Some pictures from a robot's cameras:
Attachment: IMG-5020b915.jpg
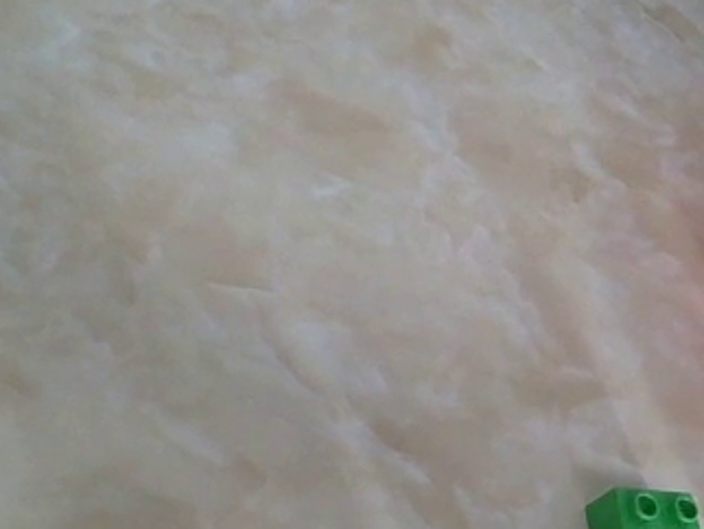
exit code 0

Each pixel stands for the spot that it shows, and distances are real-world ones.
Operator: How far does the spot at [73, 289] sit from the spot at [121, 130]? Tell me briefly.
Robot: About 0.073 meters apart.
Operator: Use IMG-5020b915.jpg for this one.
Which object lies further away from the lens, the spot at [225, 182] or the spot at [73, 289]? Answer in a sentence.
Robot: The spot at [225, 182] is the more distant one.
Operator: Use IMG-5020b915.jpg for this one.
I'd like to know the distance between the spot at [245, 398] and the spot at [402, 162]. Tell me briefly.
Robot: About 0.135 meters, straight-line.
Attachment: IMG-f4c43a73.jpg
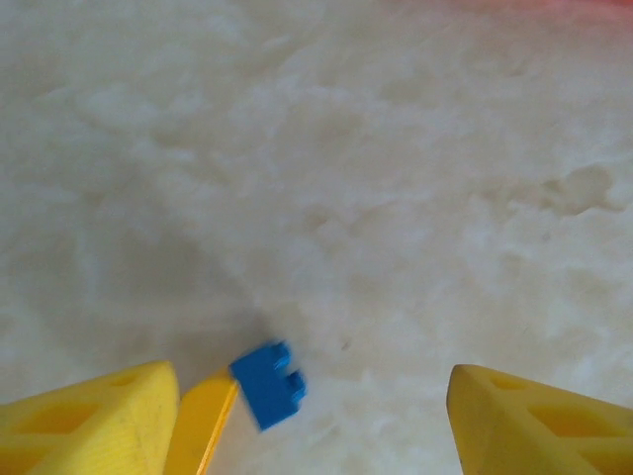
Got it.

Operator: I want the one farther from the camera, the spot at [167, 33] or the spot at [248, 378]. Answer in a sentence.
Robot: The spot at [167, 33], it's more distant.
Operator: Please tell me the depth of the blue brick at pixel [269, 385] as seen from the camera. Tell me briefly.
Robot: 0.167 meters or so.
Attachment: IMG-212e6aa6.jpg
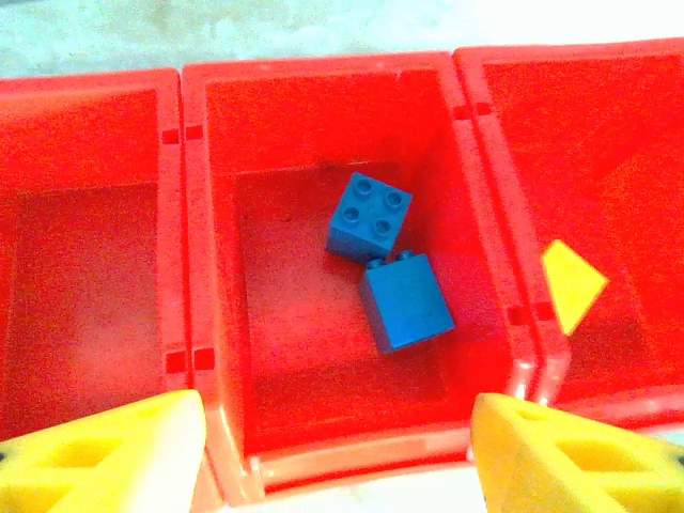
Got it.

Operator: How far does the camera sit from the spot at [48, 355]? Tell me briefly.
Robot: 0.211 meters or so.
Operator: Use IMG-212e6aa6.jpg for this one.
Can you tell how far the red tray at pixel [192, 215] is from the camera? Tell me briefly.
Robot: 0.157 meters from the camera.
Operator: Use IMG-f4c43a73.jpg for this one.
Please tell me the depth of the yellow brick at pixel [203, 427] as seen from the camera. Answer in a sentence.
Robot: The yellow brick at pixel [203, 427] sits about 0.162 meters away.
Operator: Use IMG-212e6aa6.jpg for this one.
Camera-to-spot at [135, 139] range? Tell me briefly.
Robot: Roughly 0.202 meters.
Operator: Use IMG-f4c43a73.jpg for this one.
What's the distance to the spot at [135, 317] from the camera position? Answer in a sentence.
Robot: I'd say 0.201 meters.
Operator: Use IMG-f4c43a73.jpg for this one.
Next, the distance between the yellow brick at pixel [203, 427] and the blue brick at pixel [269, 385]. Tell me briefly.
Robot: Close to 0.032 meters.
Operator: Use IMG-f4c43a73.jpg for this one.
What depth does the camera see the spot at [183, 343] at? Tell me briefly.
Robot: Roughly 0.199 meters from the viewpoint.
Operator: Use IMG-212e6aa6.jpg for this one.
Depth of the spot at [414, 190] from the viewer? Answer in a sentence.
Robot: I'd say 0.236 meters.
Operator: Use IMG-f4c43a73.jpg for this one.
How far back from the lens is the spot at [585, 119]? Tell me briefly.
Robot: Close to 0.221 meters.
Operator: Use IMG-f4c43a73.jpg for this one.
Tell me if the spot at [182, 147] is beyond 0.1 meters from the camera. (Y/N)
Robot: Y.
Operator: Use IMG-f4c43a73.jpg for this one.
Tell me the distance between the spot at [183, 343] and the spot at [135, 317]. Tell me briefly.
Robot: Just about 0.029 meters.
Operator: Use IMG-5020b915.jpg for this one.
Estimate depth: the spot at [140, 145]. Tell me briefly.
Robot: 0.322 meters.
